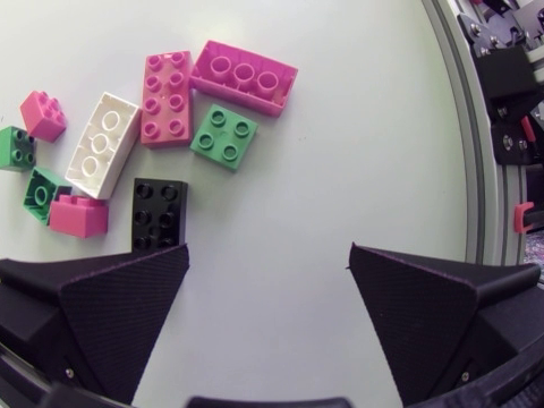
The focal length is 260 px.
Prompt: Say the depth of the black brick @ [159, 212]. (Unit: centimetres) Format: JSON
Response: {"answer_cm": 14.1}

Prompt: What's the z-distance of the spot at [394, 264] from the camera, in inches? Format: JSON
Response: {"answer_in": 2.9}

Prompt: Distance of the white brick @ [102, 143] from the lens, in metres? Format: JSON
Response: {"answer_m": 0.135}

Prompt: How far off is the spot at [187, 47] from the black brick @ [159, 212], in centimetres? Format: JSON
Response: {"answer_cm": 12.3}

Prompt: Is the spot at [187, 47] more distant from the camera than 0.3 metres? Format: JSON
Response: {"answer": false}

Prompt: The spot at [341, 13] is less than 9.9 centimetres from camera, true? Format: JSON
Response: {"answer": false}

